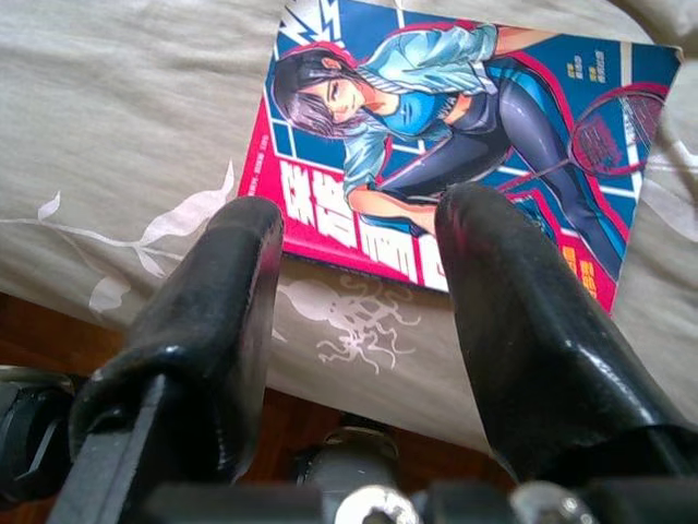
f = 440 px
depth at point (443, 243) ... 3.8 inches
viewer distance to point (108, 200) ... 10.7 inches
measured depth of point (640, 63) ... 8.9 inches
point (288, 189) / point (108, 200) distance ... 4.6 inches
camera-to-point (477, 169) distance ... 9.4 inches
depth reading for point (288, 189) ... 9.8 inches
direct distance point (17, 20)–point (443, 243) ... 12.9 inches
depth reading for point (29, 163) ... 10.9 inches
